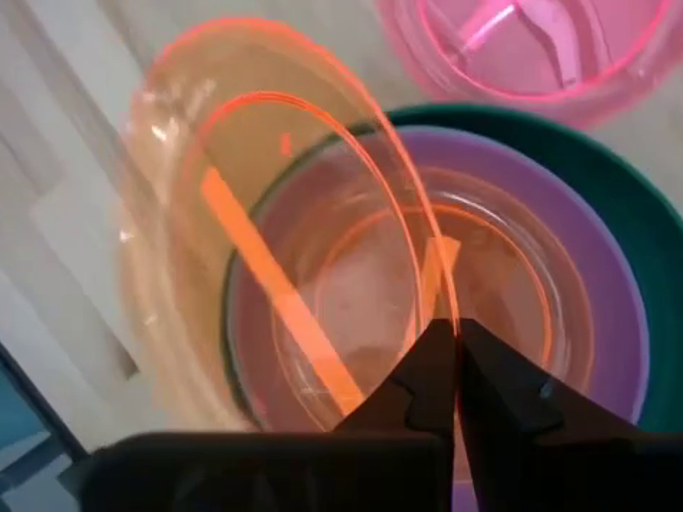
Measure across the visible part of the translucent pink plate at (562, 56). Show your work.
Physical size ~ 12.9 cm
Opposite edges: (404, 61), (679, 61)
Size in the image = 679 - 404 = 275 px
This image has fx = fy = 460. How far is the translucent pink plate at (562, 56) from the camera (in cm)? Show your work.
Distance = focal length * physical size / size in the image = 460 * 12.9 / 275 = 21.6 cm
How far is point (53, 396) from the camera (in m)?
0.338
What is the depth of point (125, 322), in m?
0.307
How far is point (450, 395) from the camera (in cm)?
6.8
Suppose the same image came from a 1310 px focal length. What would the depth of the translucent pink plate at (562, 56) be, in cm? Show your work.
Distance = focal length * physical size / size in the image = 1310 * 12.9 / 275 = 61.5 cm
